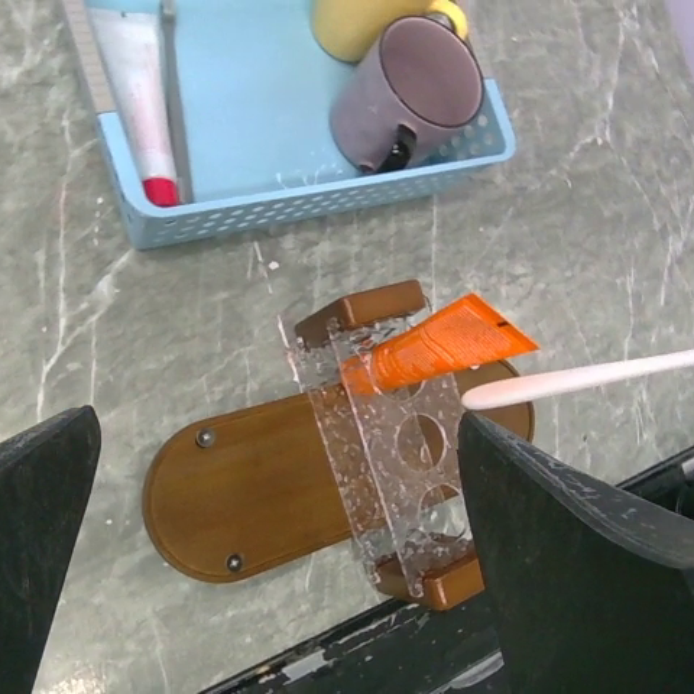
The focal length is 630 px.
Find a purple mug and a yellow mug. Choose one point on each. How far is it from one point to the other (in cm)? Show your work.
Purple mug: pixel (408, 101), depth ≈ 43.0 cm
Yellow mug: pixel (336, 29), depth ≈ 49.0 cm
Difference across the image ≈ 9.4 cm
Depth difference = 49.0 - 43.0 = 6.0 cm
Straight-line distance = sqrt(difference across the image^2 + depth difference^2) = sqrt(9.4^2 + 6.0^2) = 11.2 cm
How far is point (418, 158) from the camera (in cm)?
45.9
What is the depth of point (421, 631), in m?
0.450
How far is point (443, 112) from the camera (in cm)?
44.0
